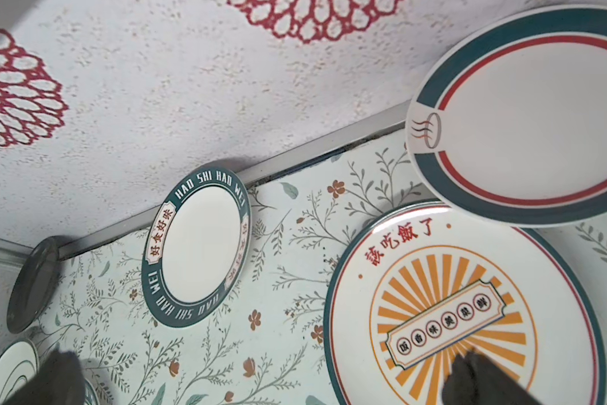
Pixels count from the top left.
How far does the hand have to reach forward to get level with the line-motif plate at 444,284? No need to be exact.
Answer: approximately 0.16 m
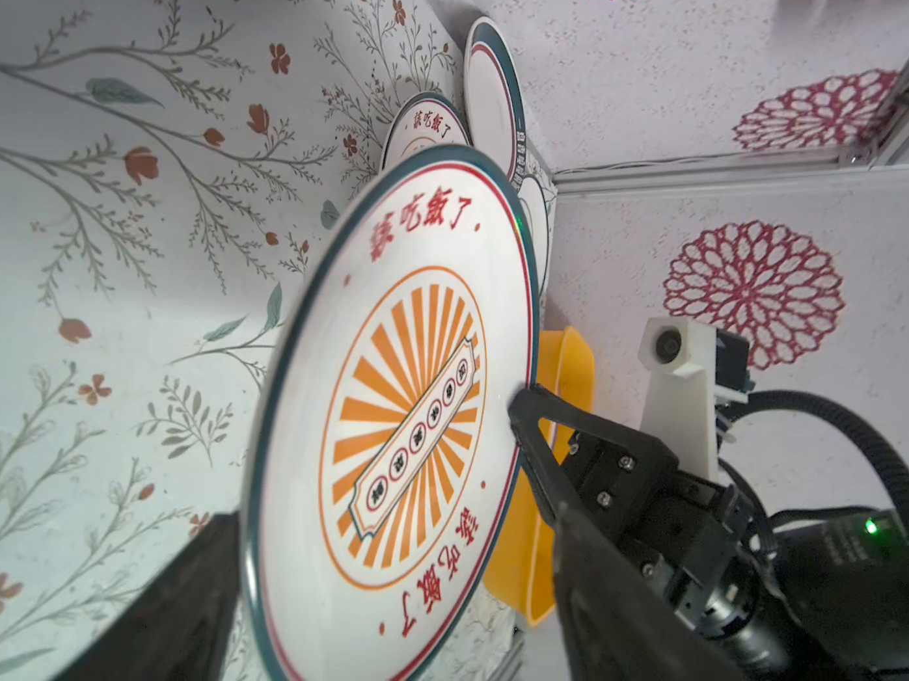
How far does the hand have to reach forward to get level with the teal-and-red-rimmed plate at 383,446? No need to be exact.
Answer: approximately 0.05 m
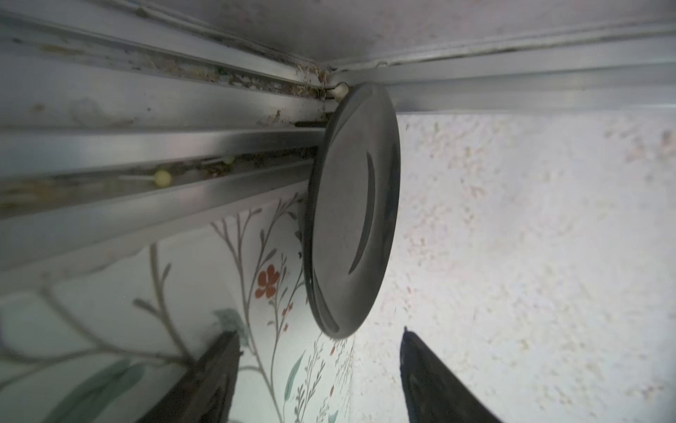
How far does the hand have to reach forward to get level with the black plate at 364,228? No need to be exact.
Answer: approximately 0.09 m
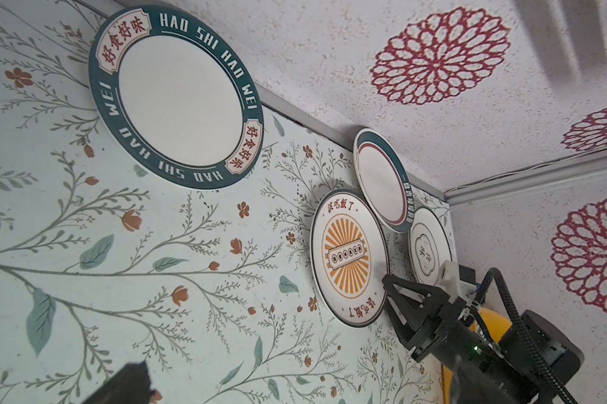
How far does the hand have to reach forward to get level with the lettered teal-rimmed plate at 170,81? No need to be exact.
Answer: approximately 0.28 m
